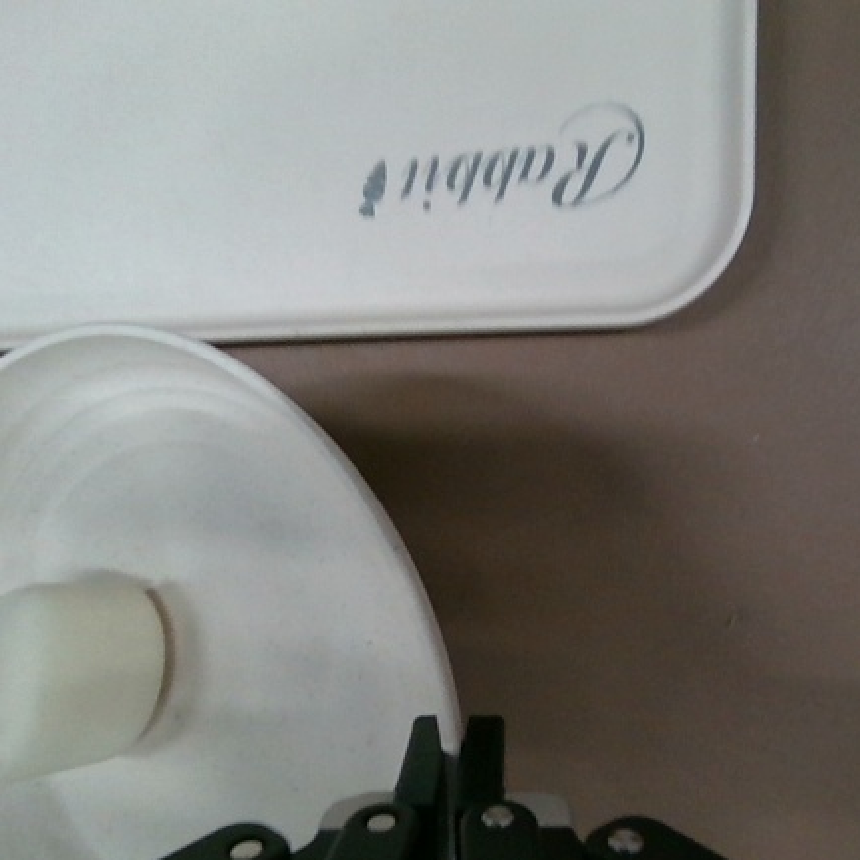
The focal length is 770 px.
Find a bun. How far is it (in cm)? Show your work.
Position in the image: (48, 676)
Endpoints: (28, 586), (62, 770)
Span in the image = √((62 − 28)² + (770 − 586)²) = 187 px
True span ≈ 4.7 cm
Distance from the camera = focal length × true span / span in the image = 770 × 4.7 / 187 = 19.4 cm
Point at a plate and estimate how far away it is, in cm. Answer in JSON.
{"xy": [247, 537], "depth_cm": 19.5}
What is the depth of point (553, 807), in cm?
14.3
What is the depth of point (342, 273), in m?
0.241
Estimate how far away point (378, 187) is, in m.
0.235
